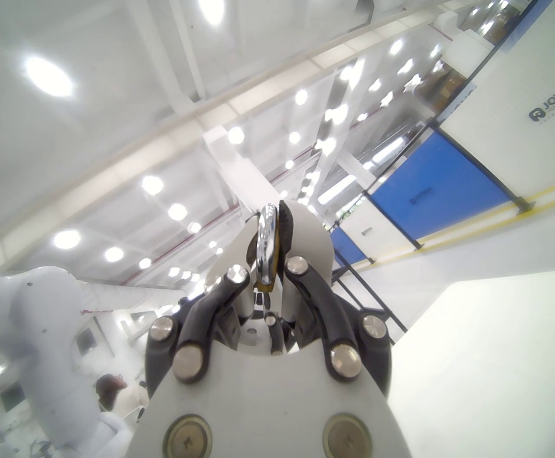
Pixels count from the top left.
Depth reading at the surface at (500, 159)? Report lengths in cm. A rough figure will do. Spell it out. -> One hundred sixty-three centimetres.
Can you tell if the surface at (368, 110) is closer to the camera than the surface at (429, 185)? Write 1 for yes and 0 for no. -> 0
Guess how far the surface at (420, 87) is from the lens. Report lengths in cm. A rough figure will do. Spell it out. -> Five hundred fifty-one centimetres.
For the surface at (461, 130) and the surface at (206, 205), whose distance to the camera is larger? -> The surface at (206, 205).
